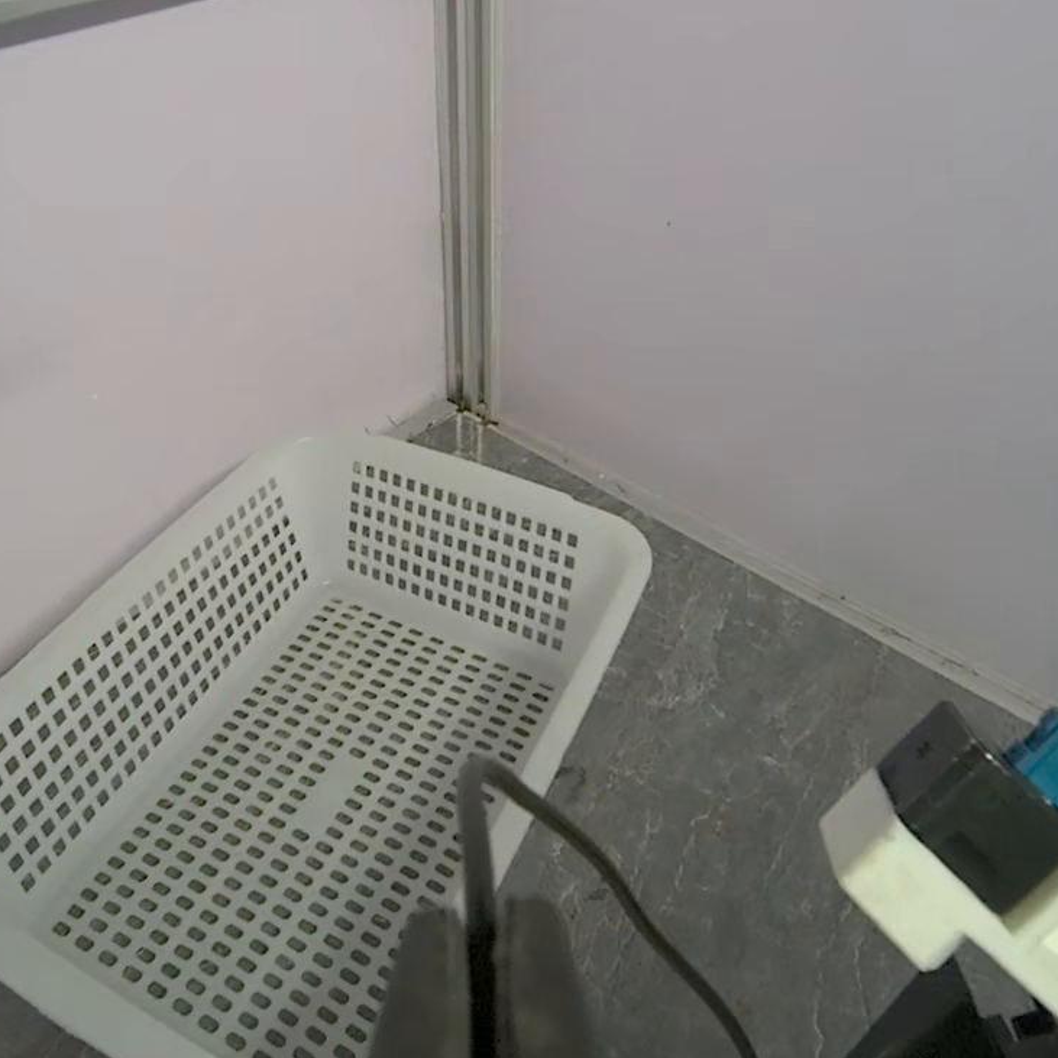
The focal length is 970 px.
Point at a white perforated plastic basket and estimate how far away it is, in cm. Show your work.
Pixel: (170, 832)
Opposite edges: (72, 1031), (416, 449)
Apparent size = √((416 − 72)² + (1031 − 449)²) = 676 px
True size ≈ 35.1 cm
Depth = focal length × true size / apparent size = 970 × 35.1 / 676 = 50.4 cm
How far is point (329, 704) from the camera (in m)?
0.600
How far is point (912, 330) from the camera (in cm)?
61.9
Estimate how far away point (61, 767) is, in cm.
50.9
